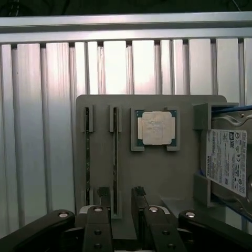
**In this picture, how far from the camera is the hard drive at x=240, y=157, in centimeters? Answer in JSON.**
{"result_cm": 20.3}

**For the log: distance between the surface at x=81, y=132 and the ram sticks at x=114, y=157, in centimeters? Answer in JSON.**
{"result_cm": 5.5}

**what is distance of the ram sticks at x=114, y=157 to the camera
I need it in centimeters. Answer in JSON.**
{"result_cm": 26.9}

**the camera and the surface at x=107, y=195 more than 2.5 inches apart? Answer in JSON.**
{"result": true}

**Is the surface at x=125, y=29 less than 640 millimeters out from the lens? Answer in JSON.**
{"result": true}

